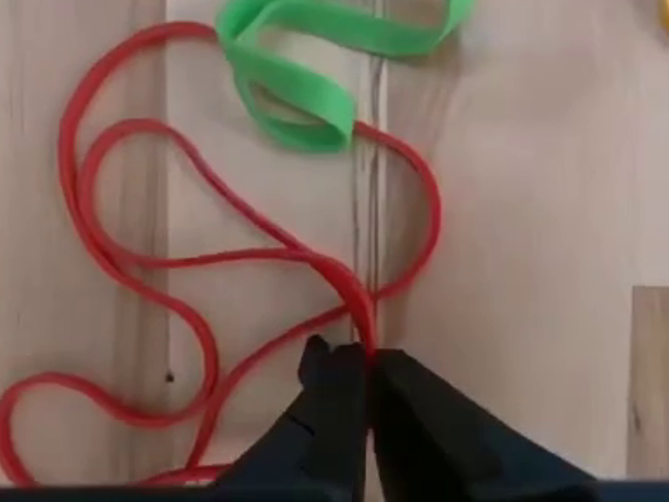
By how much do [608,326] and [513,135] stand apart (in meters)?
0.04

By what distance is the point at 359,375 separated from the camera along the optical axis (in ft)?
0.29

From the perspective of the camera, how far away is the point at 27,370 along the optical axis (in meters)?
0.12

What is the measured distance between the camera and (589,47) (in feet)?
0.34

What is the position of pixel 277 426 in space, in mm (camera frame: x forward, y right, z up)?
(71, -7, -22)

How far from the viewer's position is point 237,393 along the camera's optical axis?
0.11m

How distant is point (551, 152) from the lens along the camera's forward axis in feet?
0.34

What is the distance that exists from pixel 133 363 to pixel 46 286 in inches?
1.00

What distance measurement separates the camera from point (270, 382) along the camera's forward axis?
11.2cm

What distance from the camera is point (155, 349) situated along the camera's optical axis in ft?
0.38

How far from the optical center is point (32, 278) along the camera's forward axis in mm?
119

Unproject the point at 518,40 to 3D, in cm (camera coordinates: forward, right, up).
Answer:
(10.4, 3.3, 3.8)

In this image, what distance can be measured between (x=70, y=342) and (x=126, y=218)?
29 mm

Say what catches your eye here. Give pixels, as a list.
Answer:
- green band (337, 30)
- red band (204, 265)
